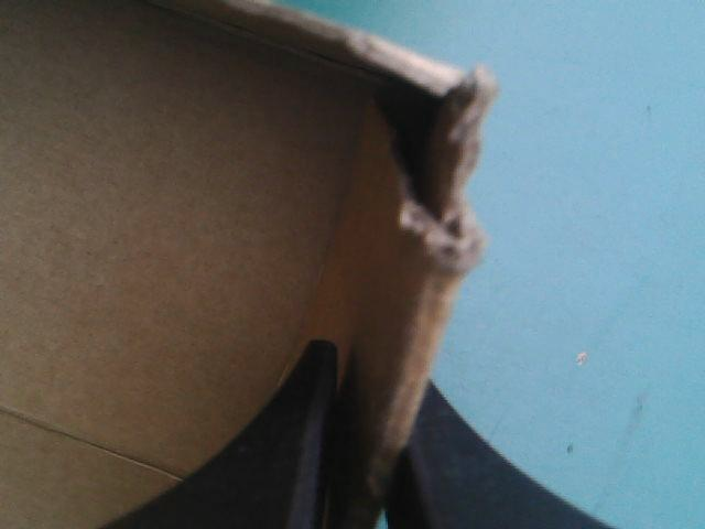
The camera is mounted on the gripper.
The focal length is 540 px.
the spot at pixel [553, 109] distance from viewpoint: 10in
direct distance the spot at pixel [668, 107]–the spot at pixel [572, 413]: 6in
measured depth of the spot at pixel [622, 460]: 9in
